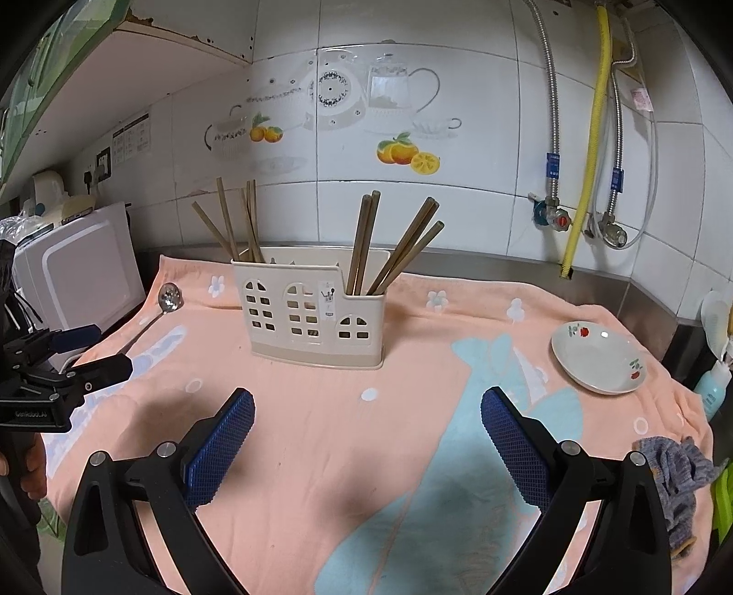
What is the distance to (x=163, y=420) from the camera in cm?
26.3

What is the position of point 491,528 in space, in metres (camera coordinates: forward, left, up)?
(0.173, -0.110, -0.189)

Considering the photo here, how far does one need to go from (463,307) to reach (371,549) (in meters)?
0.392

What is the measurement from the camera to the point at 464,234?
439mm

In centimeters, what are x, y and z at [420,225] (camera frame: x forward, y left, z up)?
(24.6, -5.0, 7.9)

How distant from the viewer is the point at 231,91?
35.3 centimetres

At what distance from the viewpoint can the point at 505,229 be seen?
1.380 feet

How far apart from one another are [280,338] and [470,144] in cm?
40.6

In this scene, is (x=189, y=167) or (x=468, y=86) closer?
(x=468, y=86)

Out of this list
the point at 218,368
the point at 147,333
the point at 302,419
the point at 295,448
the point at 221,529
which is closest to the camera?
the point at 221,529

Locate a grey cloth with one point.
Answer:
(678, 476)

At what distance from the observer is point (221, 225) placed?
493mm

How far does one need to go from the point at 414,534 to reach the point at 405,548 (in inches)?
0.63

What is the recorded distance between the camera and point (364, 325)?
33.8 cm

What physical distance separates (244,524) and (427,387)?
10.29 inches

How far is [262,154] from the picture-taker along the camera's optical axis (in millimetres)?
415

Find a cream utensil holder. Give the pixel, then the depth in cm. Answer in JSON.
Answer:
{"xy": [316, 316], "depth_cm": 33.5}

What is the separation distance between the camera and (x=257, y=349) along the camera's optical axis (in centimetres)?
38.4

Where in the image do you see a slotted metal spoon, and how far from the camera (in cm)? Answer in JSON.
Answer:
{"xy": [167, 300], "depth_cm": 49.0}

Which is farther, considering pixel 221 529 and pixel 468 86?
pixel 468 86
